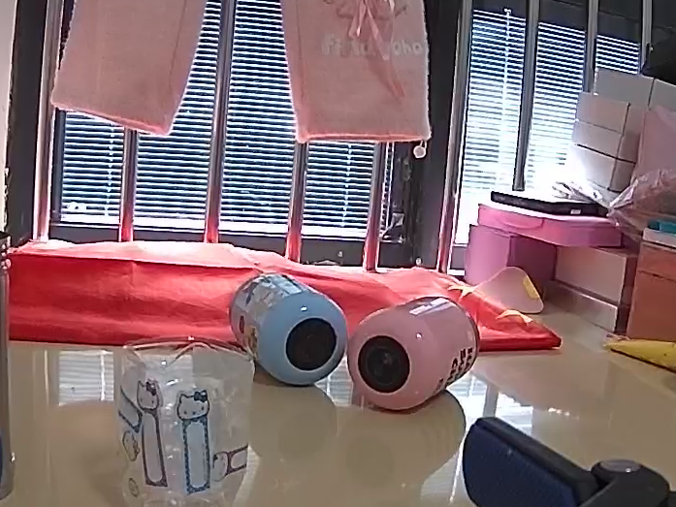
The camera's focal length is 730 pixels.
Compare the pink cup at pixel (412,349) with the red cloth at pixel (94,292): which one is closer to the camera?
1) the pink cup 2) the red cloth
1)
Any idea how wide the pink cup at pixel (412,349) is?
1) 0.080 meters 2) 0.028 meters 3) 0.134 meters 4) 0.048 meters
1)
